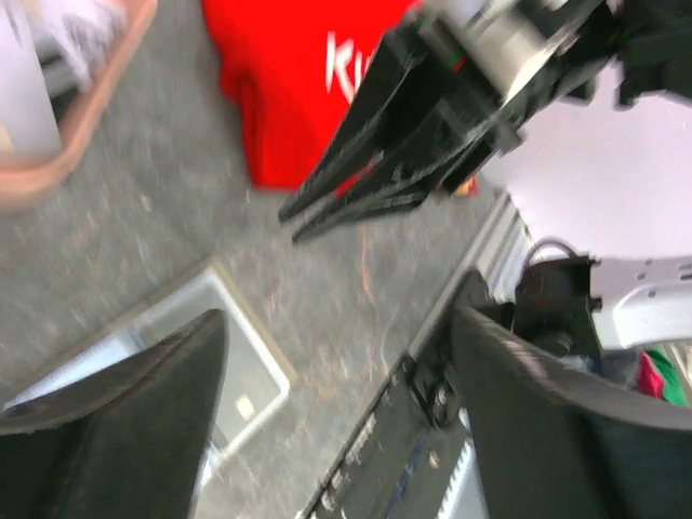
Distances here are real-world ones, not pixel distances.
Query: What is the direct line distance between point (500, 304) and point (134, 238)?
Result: 0.338m
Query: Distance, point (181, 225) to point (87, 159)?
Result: 0.065m
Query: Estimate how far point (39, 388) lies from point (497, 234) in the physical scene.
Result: 0.566m
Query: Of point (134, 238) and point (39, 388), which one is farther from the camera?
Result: Point (134, 238)
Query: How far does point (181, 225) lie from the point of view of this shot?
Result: 0.302m
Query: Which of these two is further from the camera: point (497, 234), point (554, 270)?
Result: Point (497, 234)
